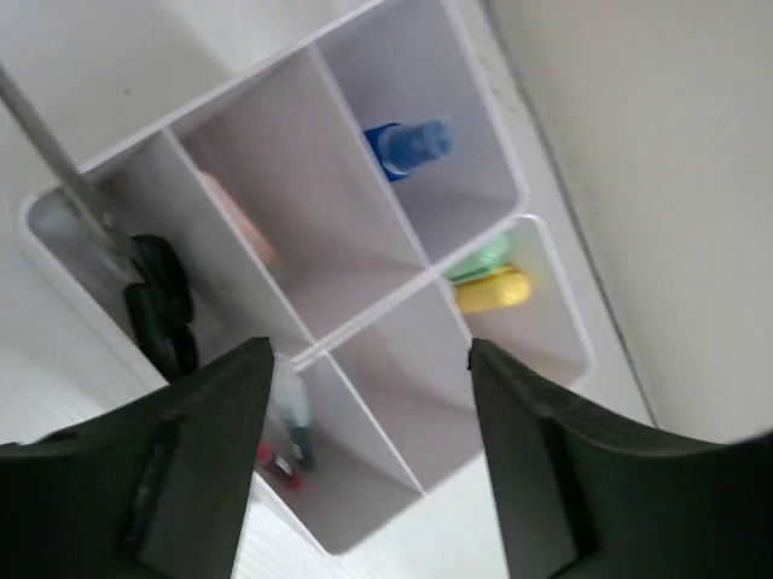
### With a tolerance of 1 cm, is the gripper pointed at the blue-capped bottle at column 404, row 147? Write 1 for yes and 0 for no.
0

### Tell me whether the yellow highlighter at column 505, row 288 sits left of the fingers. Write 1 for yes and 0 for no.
0

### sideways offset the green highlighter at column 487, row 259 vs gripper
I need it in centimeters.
right: 4.9 cm

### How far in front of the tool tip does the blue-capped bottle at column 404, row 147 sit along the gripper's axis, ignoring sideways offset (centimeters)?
7.2 cm

